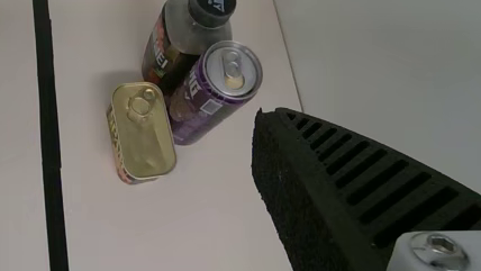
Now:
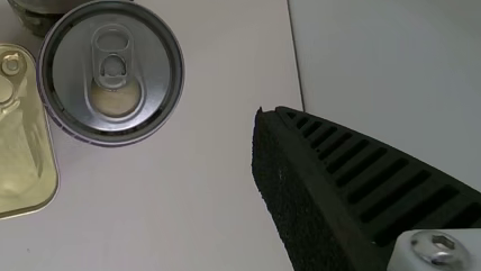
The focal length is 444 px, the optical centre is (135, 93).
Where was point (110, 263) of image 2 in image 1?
[197, 232]
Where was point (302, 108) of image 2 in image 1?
hidden
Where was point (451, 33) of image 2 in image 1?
[382, 73]
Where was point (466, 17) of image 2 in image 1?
[387, 63]
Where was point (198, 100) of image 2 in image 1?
[245, 132]
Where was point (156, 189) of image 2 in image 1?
[223, 185]
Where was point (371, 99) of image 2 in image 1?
[350, 121]
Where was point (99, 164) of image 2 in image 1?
[187, 167]
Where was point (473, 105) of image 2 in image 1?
[398, 105]
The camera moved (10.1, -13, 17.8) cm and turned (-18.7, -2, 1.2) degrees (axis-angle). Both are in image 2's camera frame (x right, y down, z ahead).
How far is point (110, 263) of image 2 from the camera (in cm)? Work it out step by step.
Match in image 1: (197, 232)
Lens distortion: small
Corrected for the turn = (197, 232) rotated by (18.7, 2, -1.2) degrees = (211, 82)
Parallax in y = 82 - 263 = -181 px
Pixels from centre = 82 - 93 = -11 px
Depth = (focal length * move down - pixels from centre * move ahead) / parallax = (444 * (-13) - (-11) * 17.8) / (-181) = (-5772 - (-195.8)) / (-181) = -5576.2 / (-181) = 30.8 cm
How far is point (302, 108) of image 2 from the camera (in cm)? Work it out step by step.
Match in image 1: hidden, so can't triangulate
Depth: about 34.0 cm
